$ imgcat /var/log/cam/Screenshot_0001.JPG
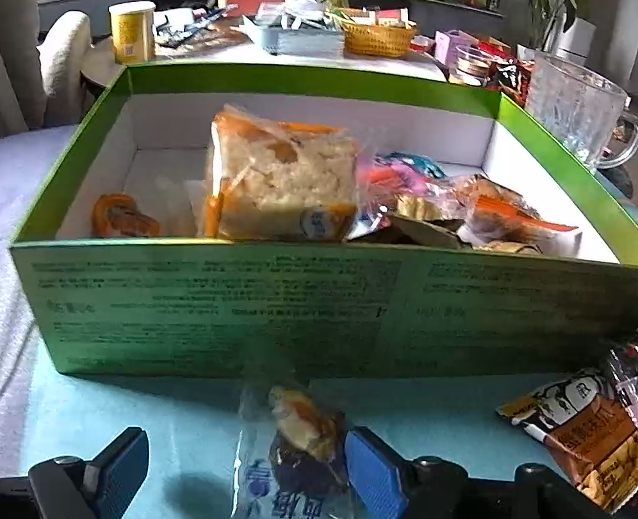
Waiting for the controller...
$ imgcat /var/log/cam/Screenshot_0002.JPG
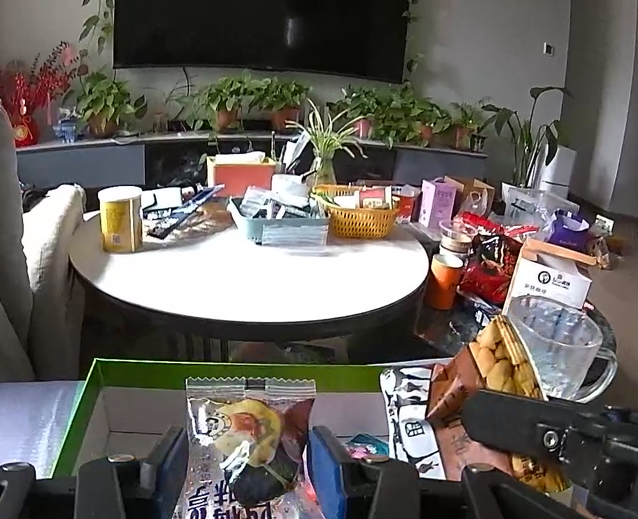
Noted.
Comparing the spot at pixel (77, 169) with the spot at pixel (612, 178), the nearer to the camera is the spot at pixel (77, 169).
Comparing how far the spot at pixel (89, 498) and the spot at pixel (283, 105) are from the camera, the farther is the spot at pixel (283, 105).
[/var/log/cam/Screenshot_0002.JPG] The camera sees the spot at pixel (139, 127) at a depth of 225 cm.
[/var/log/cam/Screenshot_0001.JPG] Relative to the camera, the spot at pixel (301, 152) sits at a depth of 14 cm.
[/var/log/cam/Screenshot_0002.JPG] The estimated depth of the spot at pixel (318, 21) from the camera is 242 cm.
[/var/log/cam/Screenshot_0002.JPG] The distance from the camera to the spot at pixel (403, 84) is 273 cm.
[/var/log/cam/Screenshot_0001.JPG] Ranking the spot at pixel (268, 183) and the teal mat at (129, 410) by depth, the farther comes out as the teal mat at (129, 410).
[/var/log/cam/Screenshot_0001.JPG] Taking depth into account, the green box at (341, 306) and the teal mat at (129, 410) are 9 cm apart.
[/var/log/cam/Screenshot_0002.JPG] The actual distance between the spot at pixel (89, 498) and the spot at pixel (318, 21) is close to 271 cm.
